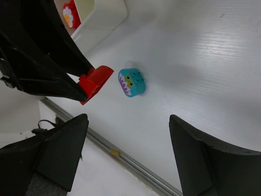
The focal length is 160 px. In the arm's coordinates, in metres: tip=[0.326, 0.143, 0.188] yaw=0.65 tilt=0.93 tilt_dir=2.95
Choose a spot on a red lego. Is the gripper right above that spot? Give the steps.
Red lego: pixel (95, 82)
Where the gripper would land: (197, 91)
Gap right in the image ≈ -0.050 m
Gap up in the image ≈ 0.028 m
Image right, in the arm's axes = (cos(yaw), sin(yaw)) = (cos(0.65), sin(0.65)) = (0.796, 0.605)
Image up, in the arm's axes = (-sin(yaw), cos(yaw)) = (-0.605, 0.796)
Move = gap right · image right + gap up · image up = -0.050 · (0.796, 0.605) + 0.028 · (-0.605, 0.796) = (-0.057, -0.008) m
Target = tip + move = (0.326, 0.143) + (-0.057, -0.008) = (0.269, 0.135) m
Length of the move = √((-0.057)² + (-0.008)²) = 0.058 m
Lined up (within 0.02 m)? 0.058 ≥ 0.02, so no
